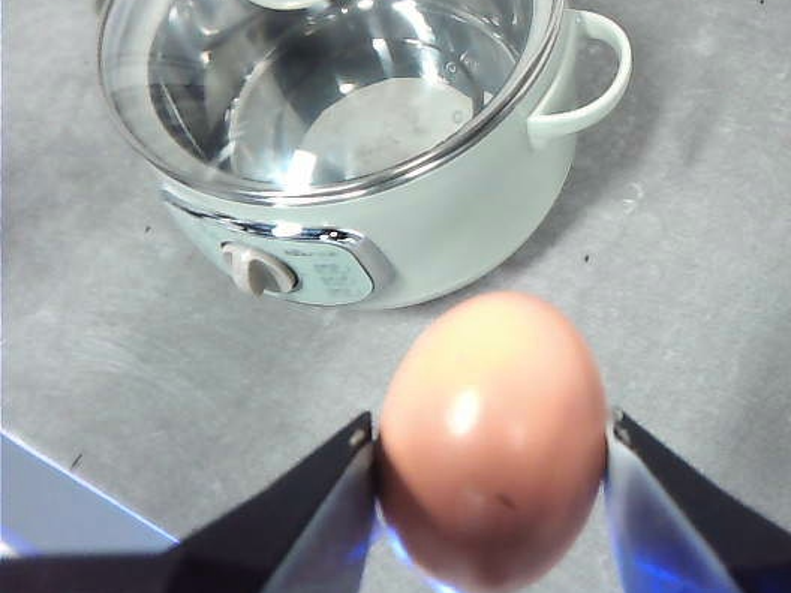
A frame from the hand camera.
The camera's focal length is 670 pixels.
I'd like to know which is nearer the camera: the pot or the egg. Reply in plain English.
The closer one is the egg.
Please work out how wide the egg is. Answer in inches. Reply in plain English.
About 1.6 inches.
How far do you reckon the egg near <490, 449> is from the lid near <327, 99>? Answer in inches. Reply in plain English.
Just about 16.4 inches.
Compute the depth of the lid near <327, 99> in camera coordinates. Answer in inches. Reply in plain English.
The camera is 18.6 inches from the lid near <327, 99>.
